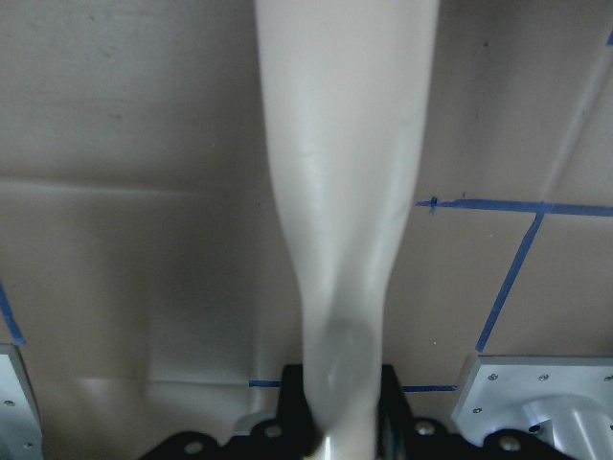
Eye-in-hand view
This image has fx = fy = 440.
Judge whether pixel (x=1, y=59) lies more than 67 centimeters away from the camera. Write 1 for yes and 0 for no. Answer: 0
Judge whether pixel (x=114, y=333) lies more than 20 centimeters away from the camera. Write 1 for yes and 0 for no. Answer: 1
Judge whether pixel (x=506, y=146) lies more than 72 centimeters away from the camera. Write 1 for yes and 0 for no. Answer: 0
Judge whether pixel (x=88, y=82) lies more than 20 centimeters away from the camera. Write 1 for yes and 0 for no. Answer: 1
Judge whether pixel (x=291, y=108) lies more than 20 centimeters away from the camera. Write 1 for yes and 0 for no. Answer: 0
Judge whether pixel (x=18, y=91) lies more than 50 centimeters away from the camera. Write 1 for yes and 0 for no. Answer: 0
